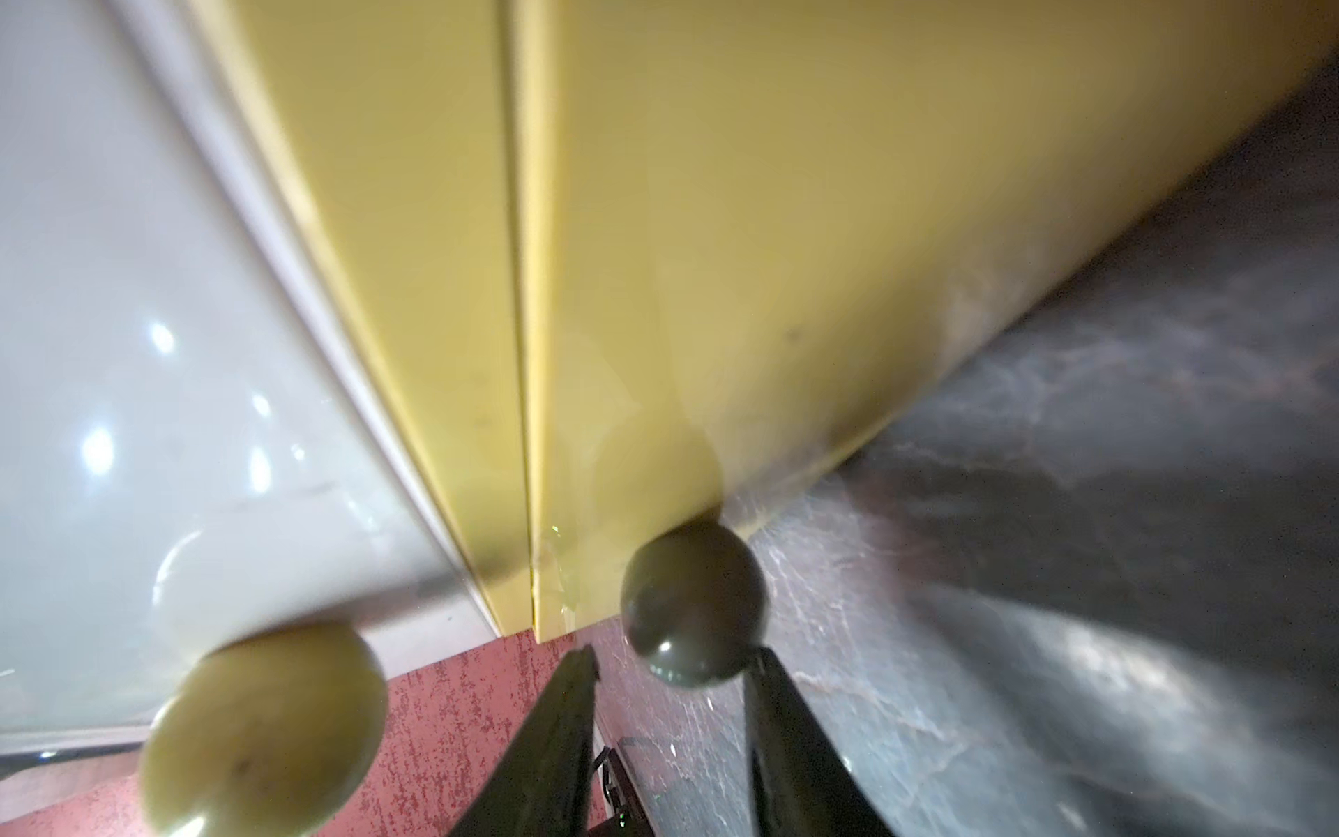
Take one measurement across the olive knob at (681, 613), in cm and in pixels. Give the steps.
Real size ≈ 2.7 cm
Opposite edges: (628, 640), (762, 573)
Apparent size = √((762 − 628)² + (640 − 573)²) = 150 px
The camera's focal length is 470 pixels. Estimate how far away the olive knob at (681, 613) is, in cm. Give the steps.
Depth = focal length × real size ÷ apparent size = 470 × 2.7 ÷ 150 = 8.5 cm
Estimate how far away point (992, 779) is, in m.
0.081
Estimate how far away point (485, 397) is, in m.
0.041
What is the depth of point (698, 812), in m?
0.257
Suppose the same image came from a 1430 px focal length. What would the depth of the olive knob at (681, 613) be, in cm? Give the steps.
Depth = focal length × real size ÷ apparent size = 1430 × 2.7 ÷ 150 = 25.7 cm
